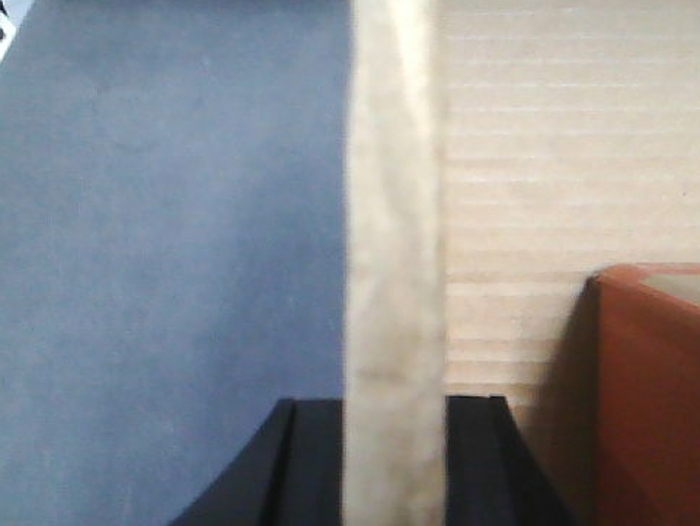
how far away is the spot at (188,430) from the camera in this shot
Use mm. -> 489 mm
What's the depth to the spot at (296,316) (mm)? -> 543 mm
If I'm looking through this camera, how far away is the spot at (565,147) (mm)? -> 239 mm
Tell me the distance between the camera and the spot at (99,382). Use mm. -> 516 mm
